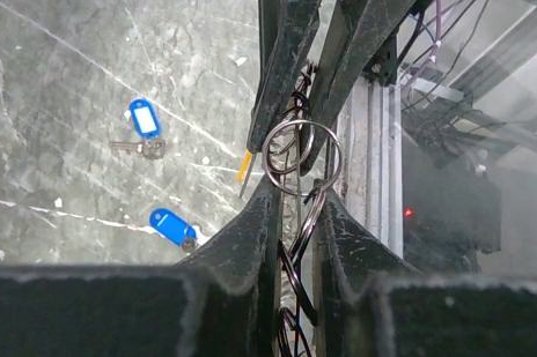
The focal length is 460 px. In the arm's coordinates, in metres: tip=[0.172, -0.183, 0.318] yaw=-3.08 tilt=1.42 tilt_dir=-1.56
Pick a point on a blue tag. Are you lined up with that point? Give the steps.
Blue tag: at (148, 127)
Going straight down, the gripper lands at: (196, 320)
Gap right in the image ≈ -0.074 m
Gap up in the image ≈ 0.181 m
Image right, in the arm's axes = (cos(yaw), sin(yaw)) = (cos(-3.08), sin(-3.08)) = (-0.998, -0.062)
Image up, in the arm's axes = (-sin(yaw), cos(yaw)) = (0.062, -0.998)
Move = gap right · image right + gap up · image up = -0.074 · (-0.998, -0.062) + 0.181 · (0.062, -0.998) = (0.085, -0.176) m
New position = tip + move = (0.172, -0.183) + (0.085, -0.176) = (0.257, -0.359) m
Distance to move = √(0.085² + (-0.176)²) = 0.195 m
Lined up (within 0.02 m)? 0.195 ≥ 0.02, so no
